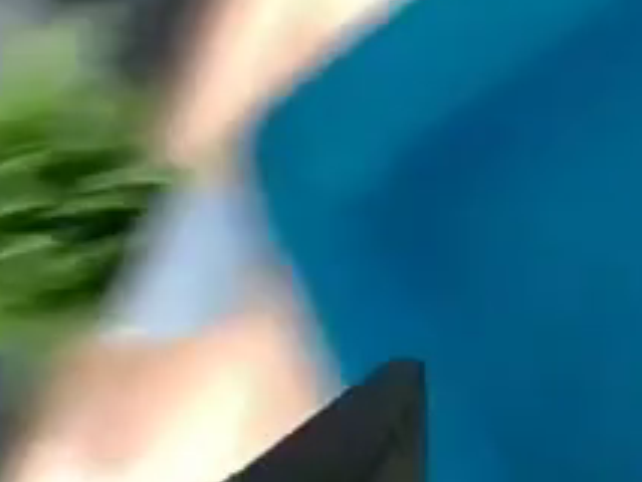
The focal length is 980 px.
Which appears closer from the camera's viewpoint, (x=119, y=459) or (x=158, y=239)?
(x=158, y=239)

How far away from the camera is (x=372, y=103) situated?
1.228 ft

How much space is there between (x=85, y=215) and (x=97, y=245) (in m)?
0.012

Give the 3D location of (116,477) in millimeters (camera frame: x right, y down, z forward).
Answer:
(-89, 106, 460)

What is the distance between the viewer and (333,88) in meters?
0.361

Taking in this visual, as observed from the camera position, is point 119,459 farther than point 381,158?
Yes

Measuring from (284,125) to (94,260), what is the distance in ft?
0.269

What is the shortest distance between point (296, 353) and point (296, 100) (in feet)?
0.375

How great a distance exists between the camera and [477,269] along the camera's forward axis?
1.236 feet

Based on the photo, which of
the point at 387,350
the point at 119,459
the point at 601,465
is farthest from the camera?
the point at 119,459

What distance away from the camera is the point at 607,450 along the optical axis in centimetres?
33.6

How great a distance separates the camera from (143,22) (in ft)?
1.574

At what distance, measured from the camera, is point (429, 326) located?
0.384 m

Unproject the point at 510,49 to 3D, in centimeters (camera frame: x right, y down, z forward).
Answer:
(7.5, -7.5, 37.4)

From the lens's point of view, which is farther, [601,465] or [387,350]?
[387,350]

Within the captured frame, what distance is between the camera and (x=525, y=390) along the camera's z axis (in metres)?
0.357

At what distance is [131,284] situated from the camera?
0.375m

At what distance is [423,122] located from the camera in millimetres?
394

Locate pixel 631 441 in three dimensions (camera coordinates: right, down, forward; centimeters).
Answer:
(11.0, 7.1, 33.2)

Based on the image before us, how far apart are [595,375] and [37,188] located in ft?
0.679

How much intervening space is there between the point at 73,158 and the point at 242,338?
0.374 ft

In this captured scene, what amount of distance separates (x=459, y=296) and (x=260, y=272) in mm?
98

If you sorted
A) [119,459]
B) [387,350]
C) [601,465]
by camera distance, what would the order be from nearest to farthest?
1. [601,465]
2. [387,350]
3. [119,459]
